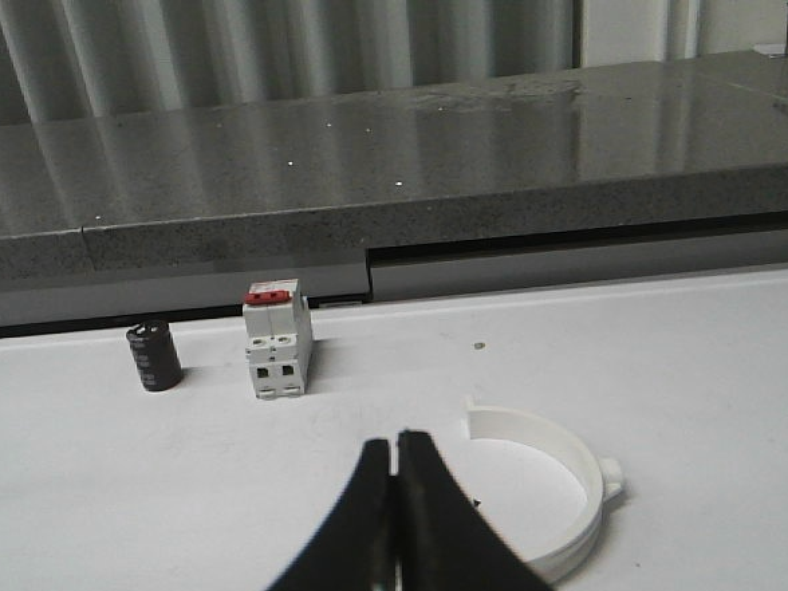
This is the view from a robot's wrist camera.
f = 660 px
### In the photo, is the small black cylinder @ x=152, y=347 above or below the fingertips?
Above.

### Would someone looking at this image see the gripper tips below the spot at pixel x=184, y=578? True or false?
False.

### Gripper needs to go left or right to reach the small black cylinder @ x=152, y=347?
Left.

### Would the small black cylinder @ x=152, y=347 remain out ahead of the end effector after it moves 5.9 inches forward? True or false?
True.

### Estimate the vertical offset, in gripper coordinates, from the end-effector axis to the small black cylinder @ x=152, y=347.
Down by 4.9 inches.

